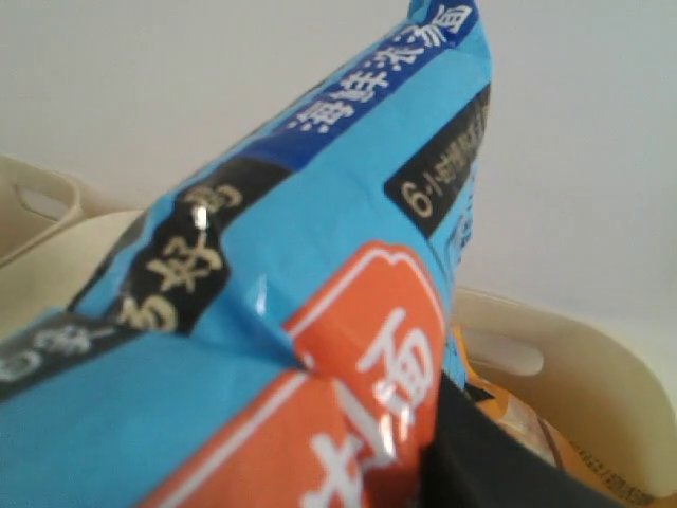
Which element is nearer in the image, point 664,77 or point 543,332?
point 664,77

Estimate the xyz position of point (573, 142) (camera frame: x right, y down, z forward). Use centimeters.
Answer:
(10.2, -3.9, 22.6)

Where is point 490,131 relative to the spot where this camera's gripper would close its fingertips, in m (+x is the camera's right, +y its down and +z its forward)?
(0.071, -0.078, 0.120)

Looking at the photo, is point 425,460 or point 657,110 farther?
point 657,110

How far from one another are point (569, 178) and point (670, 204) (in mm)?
41

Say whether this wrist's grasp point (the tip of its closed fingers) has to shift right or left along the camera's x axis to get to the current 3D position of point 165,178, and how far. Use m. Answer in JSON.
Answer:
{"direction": "left", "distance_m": 0.118}

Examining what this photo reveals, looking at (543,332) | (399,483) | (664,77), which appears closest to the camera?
(399,483)

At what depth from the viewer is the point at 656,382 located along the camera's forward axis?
246 millimetres

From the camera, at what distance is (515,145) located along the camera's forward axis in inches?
9.36

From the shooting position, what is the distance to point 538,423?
25.2 centimetres

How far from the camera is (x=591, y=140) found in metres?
0.222

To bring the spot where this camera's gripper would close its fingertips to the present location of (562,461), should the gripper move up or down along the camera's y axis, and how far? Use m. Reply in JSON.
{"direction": "down", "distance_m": 0.071}

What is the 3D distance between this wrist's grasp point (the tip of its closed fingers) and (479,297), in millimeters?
191

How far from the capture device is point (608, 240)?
0.244 m

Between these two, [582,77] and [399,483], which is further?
[582,77]

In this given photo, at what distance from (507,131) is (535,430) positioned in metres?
0.140

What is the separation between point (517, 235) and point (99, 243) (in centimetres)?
27.4

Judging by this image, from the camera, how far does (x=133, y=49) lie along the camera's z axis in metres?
0.307

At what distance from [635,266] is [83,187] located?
379 millimetres

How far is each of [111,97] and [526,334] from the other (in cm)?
29.4

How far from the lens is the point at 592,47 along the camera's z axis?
7.92 inches

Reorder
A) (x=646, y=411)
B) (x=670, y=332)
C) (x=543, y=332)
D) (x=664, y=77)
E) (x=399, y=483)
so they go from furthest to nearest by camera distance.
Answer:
(x=543, y=332) > (x=670, y=332) > (x=646, y=411) > (x=664, y=77) > (x=399, y=483)

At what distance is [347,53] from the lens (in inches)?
9.76

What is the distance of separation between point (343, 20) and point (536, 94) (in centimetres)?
9.2

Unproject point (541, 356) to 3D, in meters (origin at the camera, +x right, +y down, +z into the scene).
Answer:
(0.113, 0.069, 0.292)

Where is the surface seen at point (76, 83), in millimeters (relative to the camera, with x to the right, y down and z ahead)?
(-172, -99, 348)

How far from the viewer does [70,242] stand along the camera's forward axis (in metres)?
0.352
